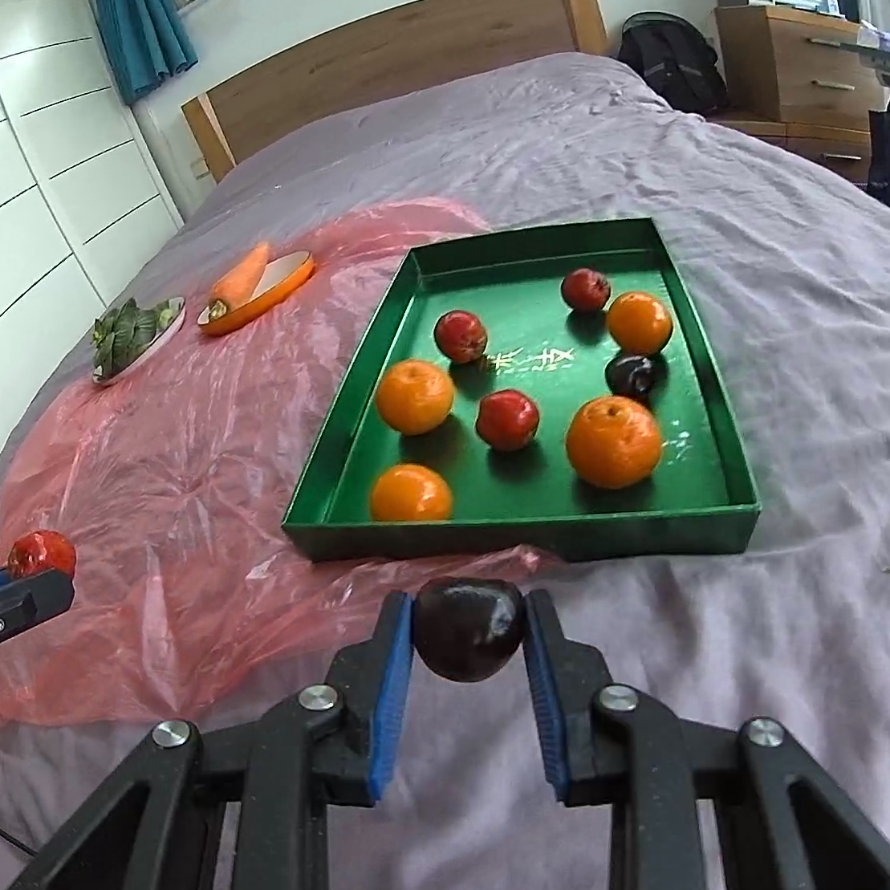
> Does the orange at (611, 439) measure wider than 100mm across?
nope
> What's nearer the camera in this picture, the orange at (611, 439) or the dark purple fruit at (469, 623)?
the dark purple fruit
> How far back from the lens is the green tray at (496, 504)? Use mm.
about 243mm
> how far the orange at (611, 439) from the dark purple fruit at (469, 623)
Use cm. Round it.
about 13cm
